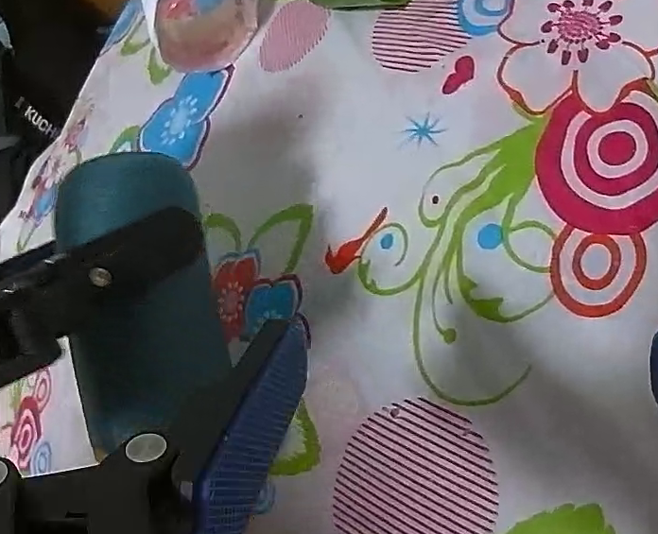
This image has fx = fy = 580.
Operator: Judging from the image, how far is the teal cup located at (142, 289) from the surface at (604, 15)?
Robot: Measured in 3D, the distance from the teal cup located at (142, 289) to the surface at (604, 15) is 18.2 centimetres.
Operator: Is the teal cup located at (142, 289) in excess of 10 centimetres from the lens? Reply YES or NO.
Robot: YES
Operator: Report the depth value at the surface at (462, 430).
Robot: Seen from the camera, the surface at (462, 430) lies at a depth of 16.6 centimetres.
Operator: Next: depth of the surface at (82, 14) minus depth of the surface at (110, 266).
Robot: The extra depth of the surface at (82, 14) over the surface at (110, 266) is 82.6 centimetres.
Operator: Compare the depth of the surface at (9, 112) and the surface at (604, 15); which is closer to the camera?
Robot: When the surface at (9, 112) and the surface at (604, 15) are compared by distance to the camera, the closer is the surface at (604, 15).
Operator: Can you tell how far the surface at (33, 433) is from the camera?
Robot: The distance between the lens and the surface at (33, 433) is 34.8 centimetres.
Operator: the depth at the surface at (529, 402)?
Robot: The distance from the camera to the surface at (529, 402) comes out to 15.6 centimetres.
